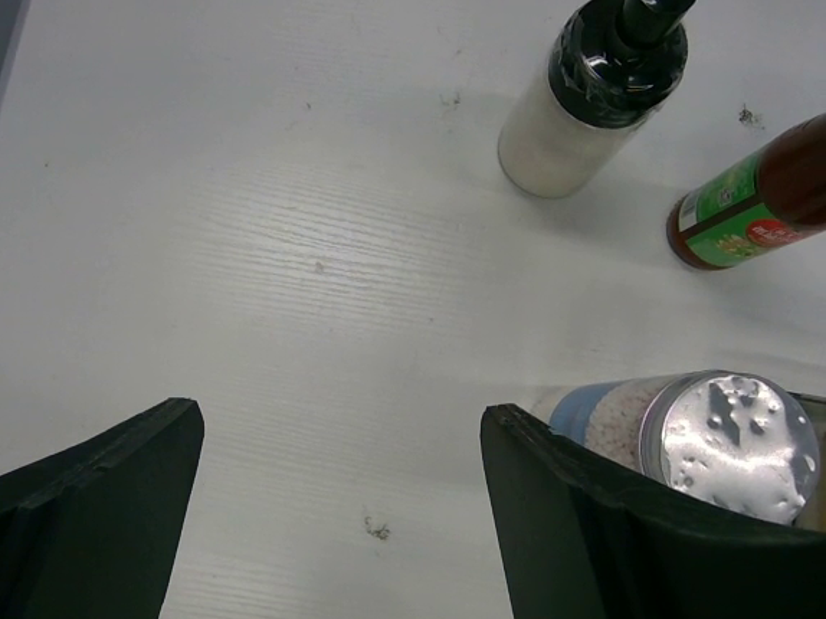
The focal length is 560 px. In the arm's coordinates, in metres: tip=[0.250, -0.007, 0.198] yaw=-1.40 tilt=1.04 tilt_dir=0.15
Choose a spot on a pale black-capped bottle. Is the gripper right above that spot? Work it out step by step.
Pale black-capped bottle: at (616, 62)
Where the gripper would land: (338, 427)
Error right in the picture ≈ 0.119 m
Error up in the picture ≈ 0.155 m
Picture right, in the arm's axes = (cos(yaw), sin(yaw)) = (cos(-1.40), sin(-1.40)) = (0.170, -0.985)
Picture up, in the arm's axes = (-sin(yaw), cos(yaw)) = (0.985, 0.170)
Move = error right * picture right + error up * picture up = 0.119 * (0.170, -0.985) + 0.155 * (0.985, 0.170) = (0.173, -0.091) m
Goal = tip + move = (0.250, -0.007) + (0.173, -0.091) = (0.423, -0.098) m
Distance to move = sqrt(0.173^2 + (-0.091)^2) = 0.195 m
Lined up (within 0.02 m)? 0.195 >= 0.02, so no
